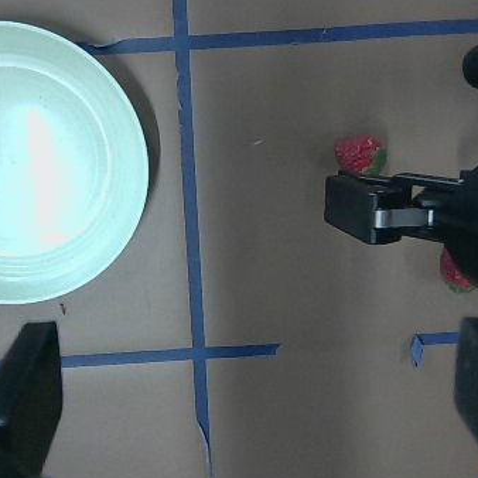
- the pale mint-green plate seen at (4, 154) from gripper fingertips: 35.2 centimeters
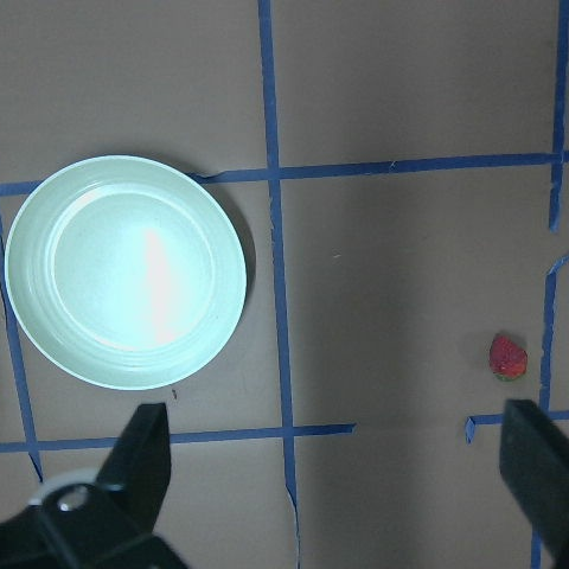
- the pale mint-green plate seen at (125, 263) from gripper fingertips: 35.6 centimeters
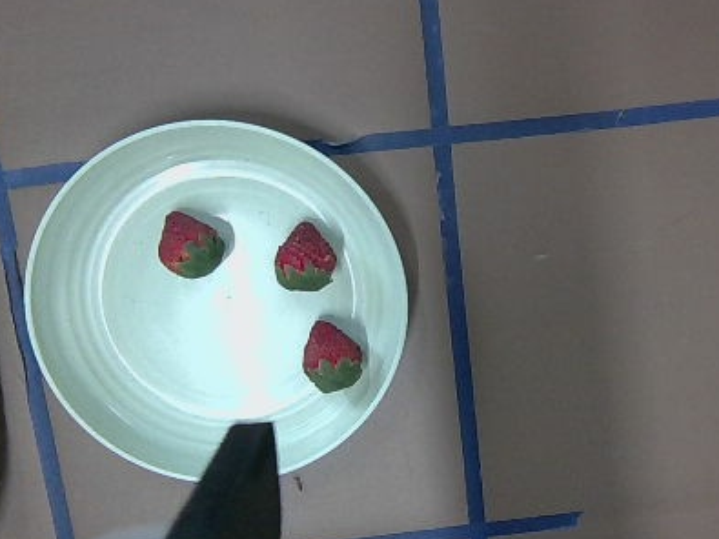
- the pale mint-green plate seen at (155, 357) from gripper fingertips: 36.3 centimeters
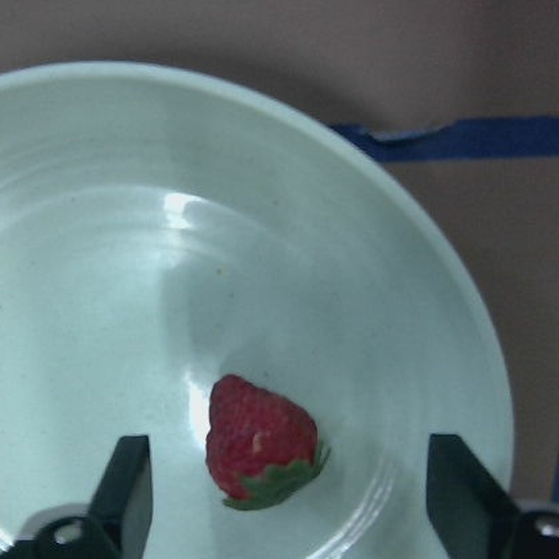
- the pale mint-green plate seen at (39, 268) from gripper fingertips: 8.8 centimeters
